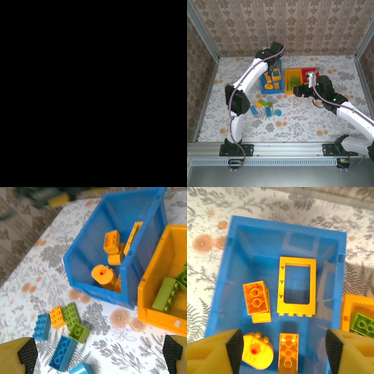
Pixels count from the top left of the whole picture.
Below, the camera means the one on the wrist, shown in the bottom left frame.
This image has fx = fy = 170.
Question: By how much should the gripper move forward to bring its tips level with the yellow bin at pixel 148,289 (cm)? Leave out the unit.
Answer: 17.5

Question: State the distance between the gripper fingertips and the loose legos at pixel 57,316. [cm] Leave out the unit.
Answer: 32.3

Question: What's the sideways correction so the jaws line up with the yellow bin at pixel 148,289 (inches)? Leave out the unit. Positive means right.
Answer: 3.3

